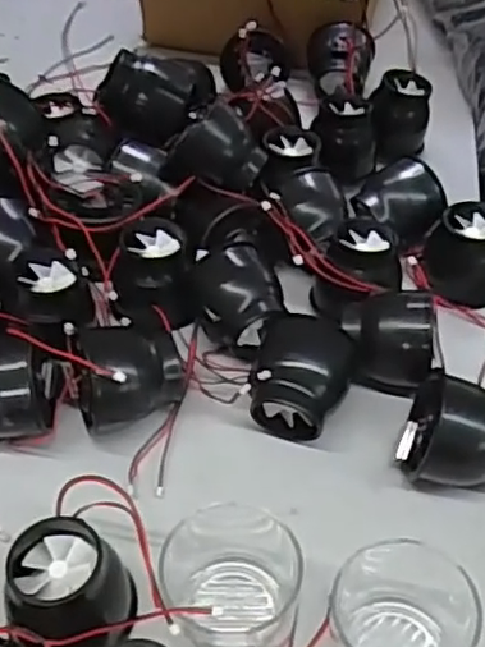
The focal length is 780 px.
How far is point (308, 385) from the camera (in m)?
0.403
